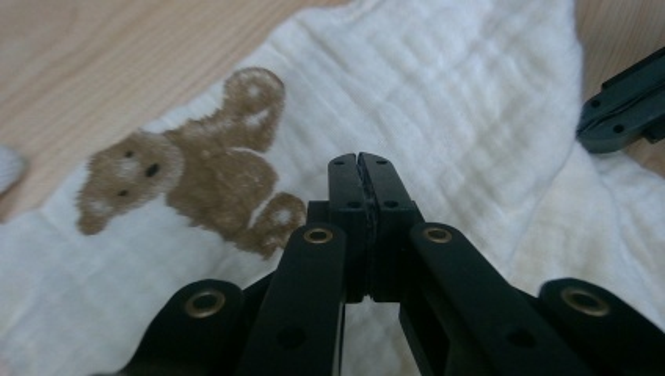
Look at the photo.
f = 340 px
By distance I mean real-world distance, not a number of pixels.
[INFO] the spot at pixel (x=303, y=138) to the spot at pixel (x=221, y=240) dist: 47 mm
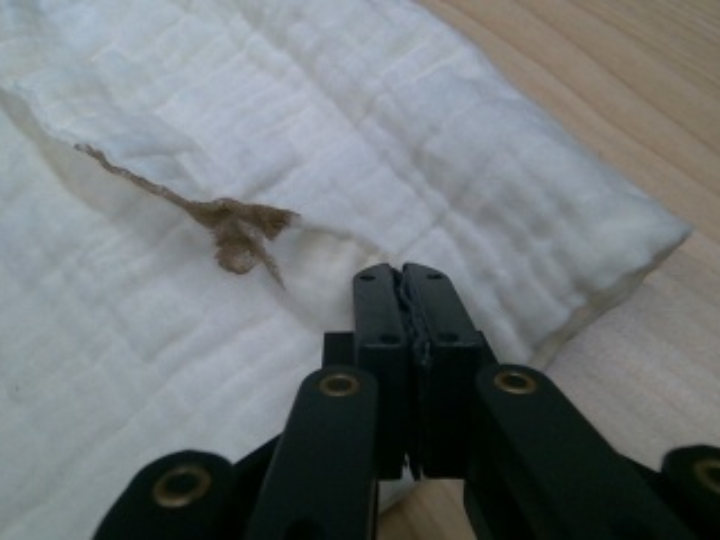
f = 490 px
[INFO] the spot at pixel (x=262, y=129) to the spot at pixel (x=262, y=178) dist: 19 mm
